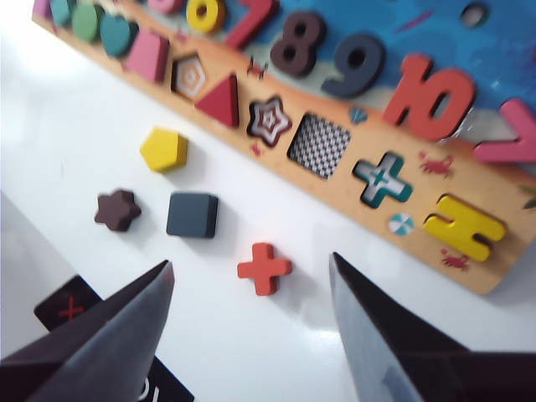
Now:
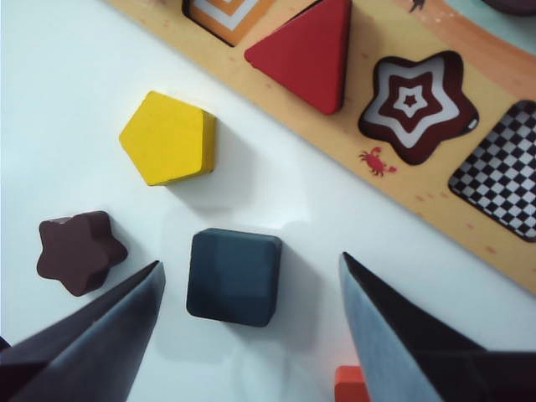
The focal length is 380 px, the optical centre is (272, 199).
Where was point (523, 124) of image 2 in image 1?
[313, 123]
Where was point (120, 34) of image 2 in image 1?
[144, 103]
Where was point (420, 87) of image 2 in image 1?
[271, 112]
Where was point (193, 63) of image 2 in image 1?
[177, 112]
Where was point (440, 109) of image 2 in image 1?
[280, 121]
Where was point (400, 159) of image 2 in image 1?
[267, 146]
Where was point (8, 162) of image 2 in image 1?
[85, 171]
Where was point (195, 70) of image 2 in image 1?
[177, 116]
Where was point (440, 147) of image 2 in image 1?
[280, 138]
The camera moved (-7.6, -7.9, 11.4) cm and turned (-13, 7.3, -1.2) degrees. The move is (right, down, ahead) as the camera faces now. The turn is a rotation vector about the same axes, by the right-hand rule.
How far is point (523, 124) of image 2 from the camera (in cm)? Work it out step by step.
Same point in image 1: (313, 123)
Lens distortion: small
Corrected for the turn = (313, 123) rotated by (13, -7.3, 1.2) degrees = (268, 28)
Parallax in x = 268 - 523 = -255 px
Pixels from centre = 268 - 272 = -4 px
Depth = (focal length * move right - pixels from centre * move ahead) / parallax = (380 * (-7.6) - (-4) * 11.4) / (-255) = (-2888 - (-45.6)) / (-255) = -2842.4 / (-255) = 11.1 cm
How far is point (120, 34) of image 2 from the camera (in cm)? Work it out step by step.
Same point in image 1: (144, 103)
Lens distortion: small
Corrected for the turn = (144, 103) rotated by (13, -7.3, 1.2) degrees = (75, -9)
Parallax in x = 75 - 120 = -45 px
Pixels from centre = 75 - 272 = -197 px
Depth = (focal length * move right - pixels from centre * move ahead) / parallax = (380 * (-7.6) - (-197) * 11.4) / (-45) = (-2888 - (-2245.8)) / (-45) = -642.2 / (-45) = 14.3 cm
